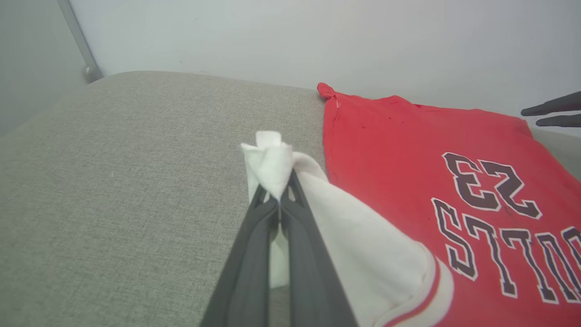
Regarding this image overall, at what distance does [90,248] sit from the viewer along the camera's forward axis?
15.6 centimetres

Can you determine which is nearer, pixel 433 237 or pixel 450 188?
pixel 433 237

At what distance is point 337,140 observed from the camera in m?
0.27

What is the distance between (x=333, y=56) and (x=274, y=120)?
0.33 meters

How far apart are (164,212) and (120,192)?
4.8 centimetres

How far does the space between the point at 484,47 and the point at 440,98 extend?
139 millimetres

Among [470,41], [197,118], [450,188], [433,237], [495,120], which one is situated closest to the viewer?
[433,237]

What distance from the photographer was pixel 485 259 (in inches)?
6.89

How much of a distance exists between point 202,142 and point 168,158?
0.04 meters

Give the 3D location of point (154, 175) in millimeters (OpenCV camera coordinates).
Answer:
(-127, 18, 207)

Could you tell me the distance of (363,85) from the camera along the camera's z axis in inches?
22.38

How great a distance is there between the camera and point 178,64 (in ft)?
1.97

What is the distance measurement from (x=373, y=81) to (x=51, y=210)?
61.1 cm

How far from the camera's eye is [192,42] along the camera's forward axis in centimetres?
55.6

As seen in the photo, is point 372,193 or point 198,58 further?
point 198,58

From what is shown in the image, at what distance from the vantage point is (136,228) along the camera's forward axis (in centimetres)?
17.0

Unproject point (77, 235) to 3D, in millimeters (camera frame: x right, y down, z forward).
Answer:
(-161, 61, 162)

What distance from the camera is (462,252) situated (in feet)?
0.58

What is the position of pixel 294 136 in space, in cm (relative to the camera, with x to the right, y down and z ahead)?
(0.7, -2.4, 26.6)

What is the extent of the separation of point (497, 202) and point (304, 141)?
0.697 ft

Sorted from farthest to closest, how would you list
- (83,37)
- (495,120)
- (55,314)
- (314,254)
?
(83,37)
(495,120)
(55,314)
(314,254)

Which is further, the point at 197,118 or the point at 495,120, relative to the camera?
the point at 495,120

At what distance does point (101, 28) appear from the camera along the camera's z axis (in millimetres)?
558
